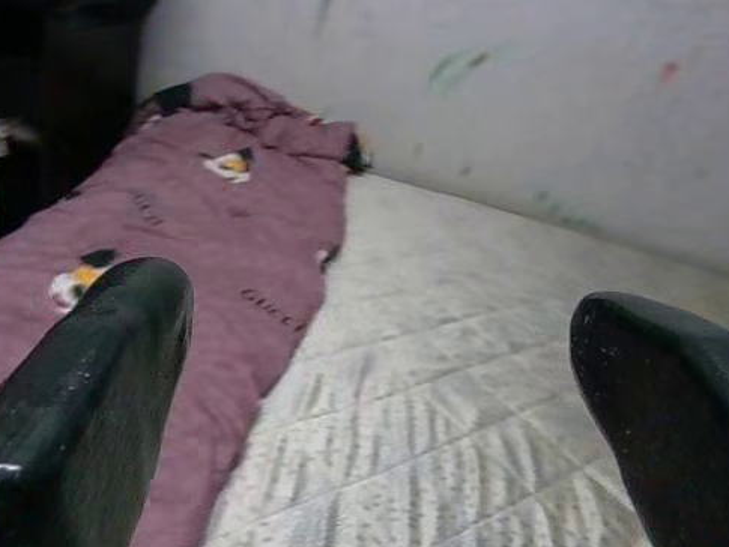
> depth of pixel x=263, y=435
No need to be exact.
626mm.
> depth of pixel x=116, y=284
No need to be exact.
85mm.
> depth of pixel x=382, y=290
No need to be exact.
943mm.
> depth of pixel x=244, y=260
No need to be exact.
866mm.
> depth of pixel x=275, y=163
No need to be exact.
1163mm.
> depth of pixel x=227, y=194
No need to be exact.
1011mm.
